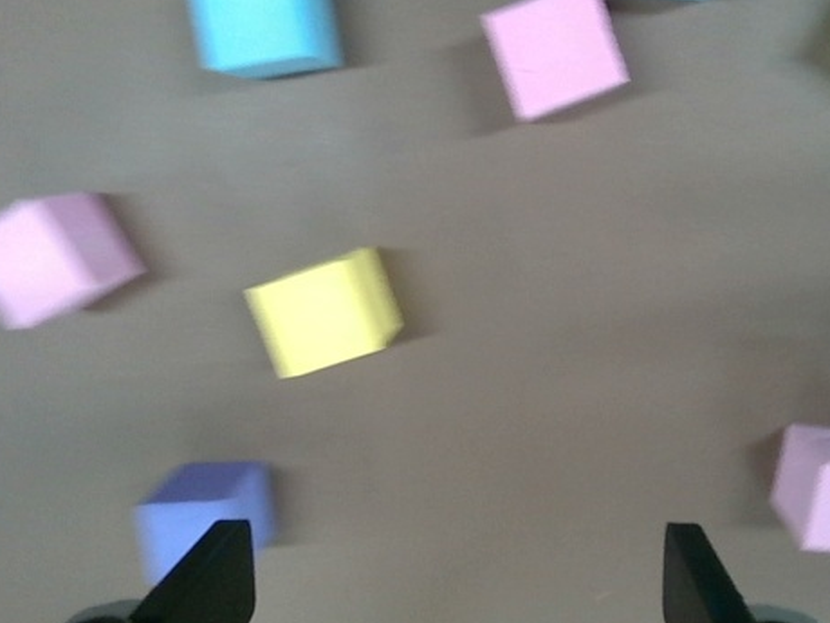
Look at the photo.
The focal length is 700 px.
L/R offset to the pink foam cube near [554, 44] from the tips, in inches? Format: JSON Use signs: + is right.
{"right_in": 1.6}
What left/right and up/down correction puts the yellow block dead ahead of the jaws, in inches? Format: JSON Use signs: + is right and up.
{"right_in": -3.8, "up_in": 1.1}
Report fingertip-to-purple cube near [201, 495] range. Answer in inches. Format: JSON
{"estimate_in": 14.5}
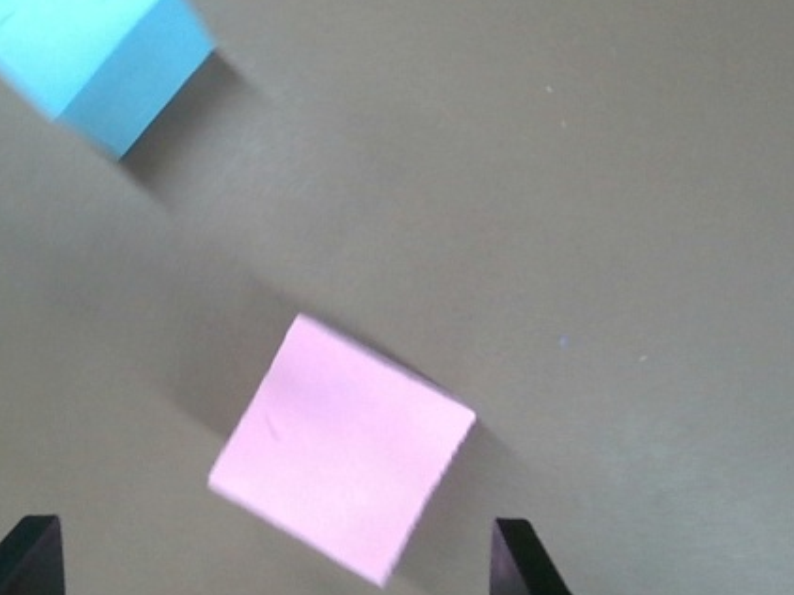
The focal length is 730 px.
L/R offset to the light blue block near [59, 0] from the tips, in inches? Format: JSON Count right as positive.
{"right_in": -3.0}
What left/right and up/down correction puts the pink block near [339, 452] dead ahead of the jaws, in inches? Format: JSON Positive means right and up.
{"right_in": 0.6, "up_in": 0.2}
